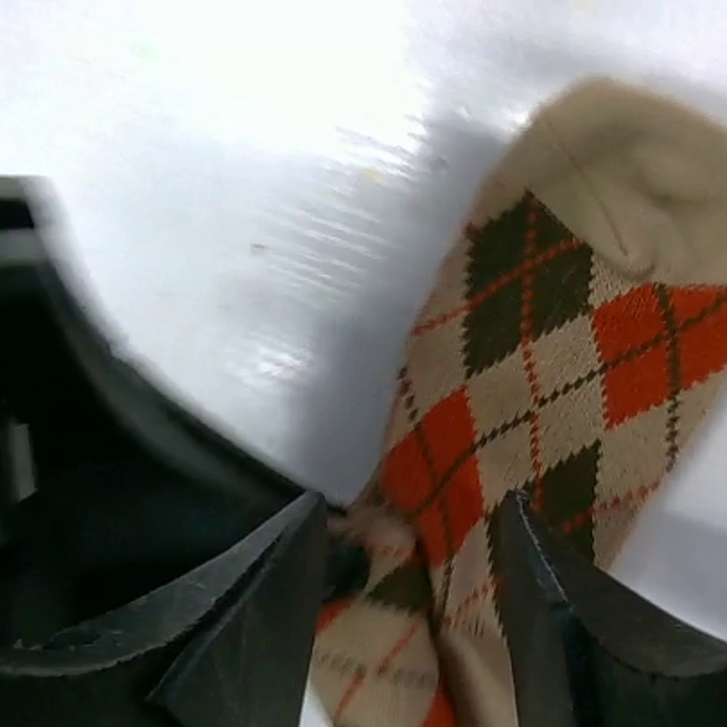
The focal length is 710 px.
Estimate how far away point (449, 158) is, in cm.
19.3
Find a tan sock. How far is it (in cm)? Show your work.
Location: (607, 279)
Endpoints: (399, 393), (634, 517)
Size in the image = √((634 − 399)² + (517 − 393)²) = 266 px
True size ≈ 7.0 cm
Depth = focal length × true size / size in the image = 710 × 7.0 / 266 = 18.7 cm
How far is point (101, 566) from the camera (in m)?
0.13
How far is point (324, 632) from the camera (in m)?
0.19
